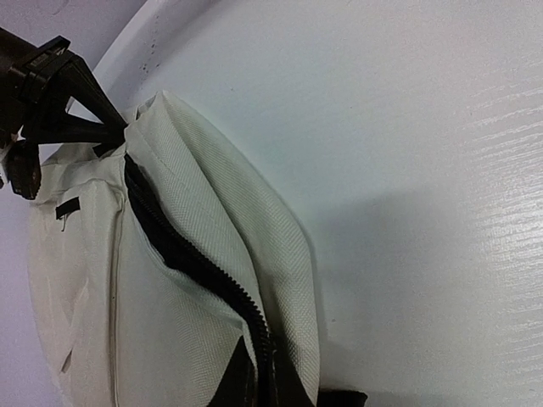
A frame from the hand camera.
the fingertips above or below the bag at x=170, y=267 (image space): below
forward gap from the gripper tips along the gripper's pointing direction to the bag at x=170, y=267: 1.8 in
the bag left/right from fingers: 1.8 in to the left
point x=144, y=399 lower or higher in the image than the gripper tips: lower
